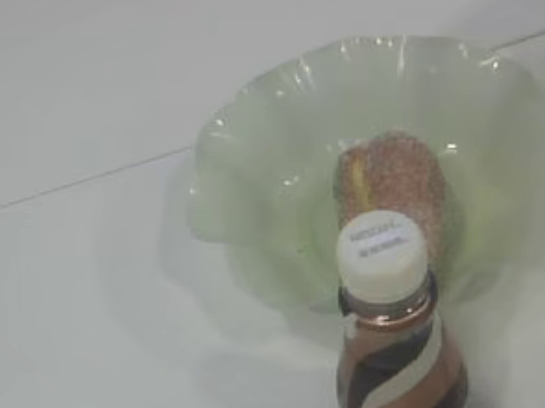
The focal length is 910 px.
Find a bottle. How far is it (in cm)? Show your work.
Location: (401, 368)
Opposite edges: (339, 372), (453, 342)
Size in the image = √((453 − 339)² + (372 − 342)²) = 118 px
Real size ≈ 4.7 cm
Distance = focal length × real size / size in the image = 910 × 4.7 / 118 = 36.2 cm
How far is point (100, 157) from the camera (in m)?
0.614
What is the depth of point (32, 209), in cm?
59.0
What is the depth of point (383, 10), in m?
0.677
